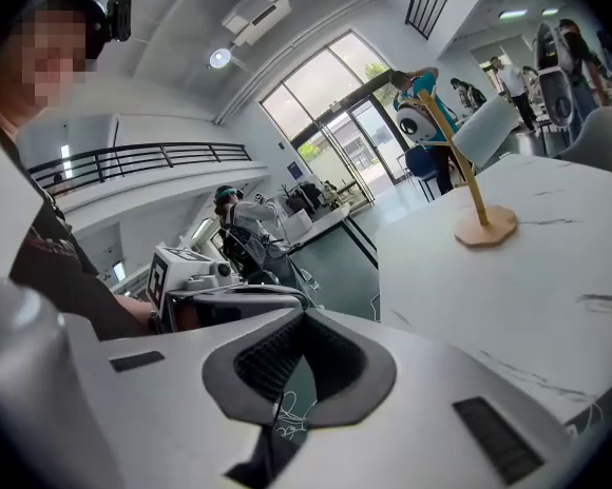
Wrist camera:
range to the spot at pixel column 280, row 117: 3.70m
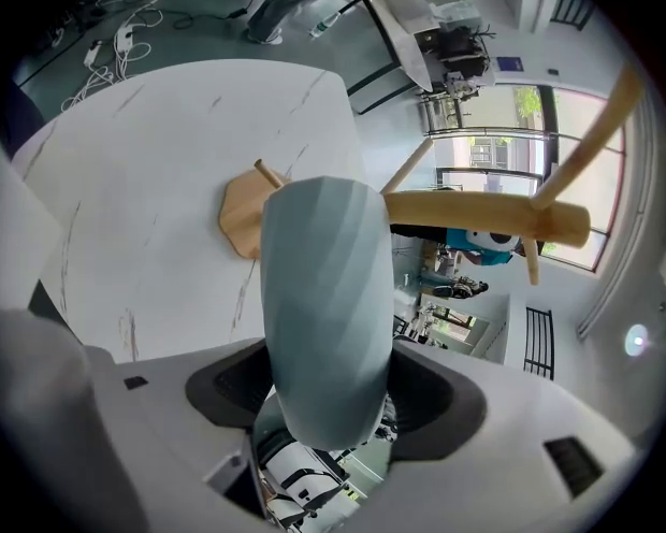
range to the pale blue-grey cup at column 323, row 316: 0.05m
